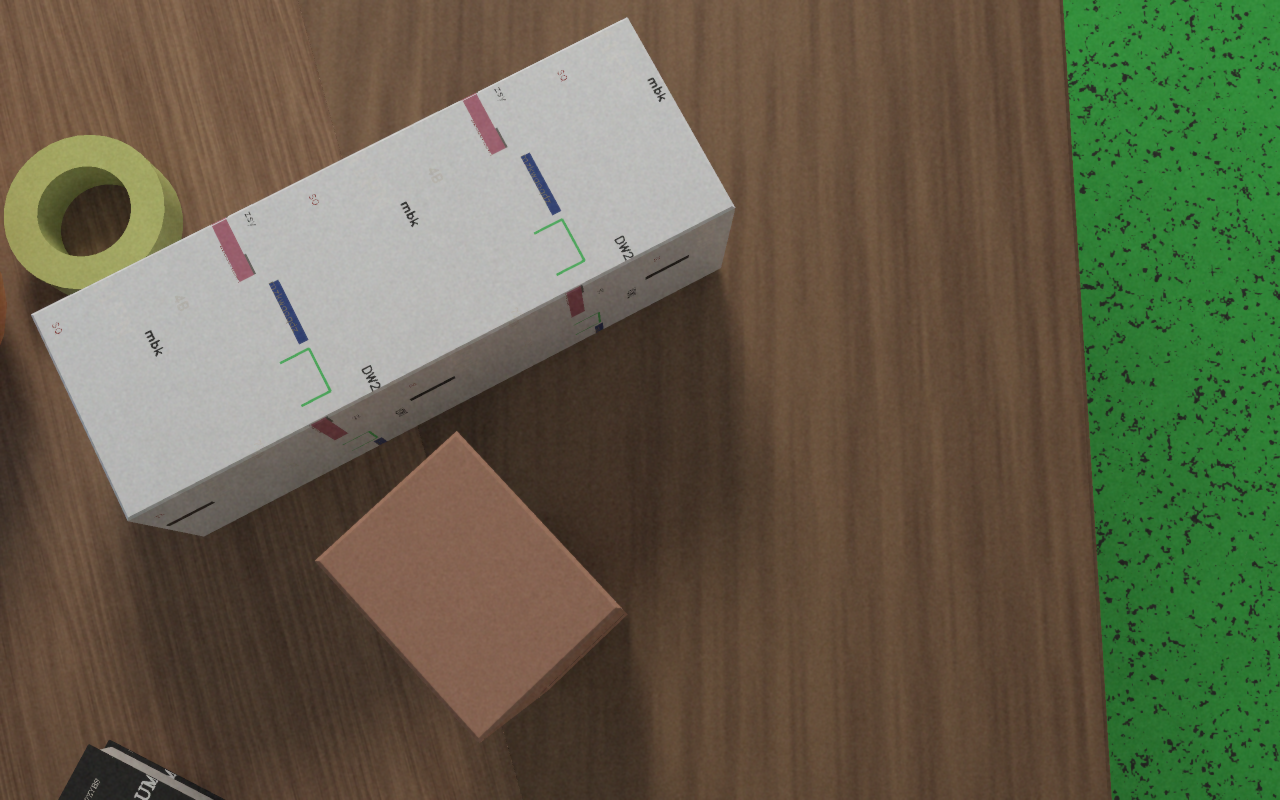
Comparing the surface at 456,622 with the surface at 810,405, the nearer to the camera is the surface at 456,622.
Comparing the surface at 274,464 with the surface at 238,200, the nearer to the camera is the surface at 274,464.
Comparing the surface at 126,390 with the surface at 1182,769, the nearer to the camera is the surface at 126,390.
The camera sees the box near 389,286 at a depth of 396 millimeters.
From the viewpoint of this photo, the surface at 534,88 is 407 millimeters away.
